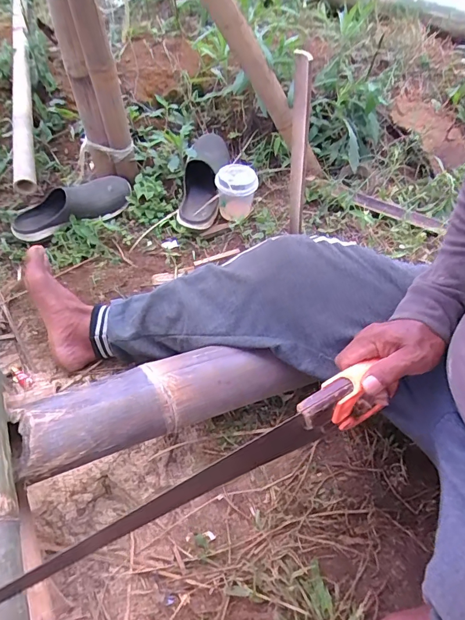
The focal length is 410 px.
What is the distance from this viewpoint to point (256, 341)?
1.893 ft

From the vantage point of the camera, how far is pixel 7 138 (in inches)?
43.60

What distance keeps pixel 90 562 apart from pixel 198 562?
144 millimetres

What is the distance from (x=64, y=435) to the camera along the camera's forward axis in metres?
0.486

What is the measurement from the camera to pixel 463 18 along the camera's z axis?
1064 mm

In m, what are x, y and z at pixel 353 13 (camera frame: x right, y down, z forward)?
(0.276, -0.677, 0.946)

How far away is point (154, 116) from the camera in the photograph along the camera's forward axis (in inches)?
42.85

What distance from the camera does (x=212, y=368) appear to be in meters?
0.564

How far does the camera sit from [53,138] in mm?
1075

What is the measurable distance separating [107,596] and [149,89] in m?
1.096

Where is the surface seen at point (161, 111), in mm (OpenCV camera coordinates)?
(-187, -522, 1088)

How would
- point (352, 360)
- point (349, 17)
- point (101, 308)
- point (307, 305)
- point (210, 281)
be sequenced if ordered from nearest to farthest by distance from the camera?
1. point (352, 360)
2. point (307, 305)
3. point (210, 281)
4. point (101, 308)
5. point (349, 17)

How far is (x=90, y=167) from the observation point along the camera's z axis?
1.072 metres

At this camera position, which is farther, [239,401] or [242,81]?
[242,81]

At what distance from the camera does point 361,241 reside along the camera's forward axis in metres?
0.904

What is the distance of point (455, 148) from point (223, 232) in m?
0.617

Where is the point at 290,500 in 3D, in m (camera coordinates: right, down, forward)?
(0.082, 0.267, 0.581)

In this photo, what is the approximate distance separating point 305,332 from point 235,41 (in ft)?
2.665

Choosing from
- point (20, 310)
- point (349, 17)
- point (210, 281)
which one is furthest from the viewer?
point (349, 17)

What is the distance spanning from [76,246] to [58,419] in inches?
20.46

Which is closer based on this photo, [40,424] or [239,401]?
[40,424]

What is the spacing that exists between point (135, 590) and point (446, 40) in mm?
1357

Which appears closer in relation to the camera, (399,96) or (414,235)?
(414,235)
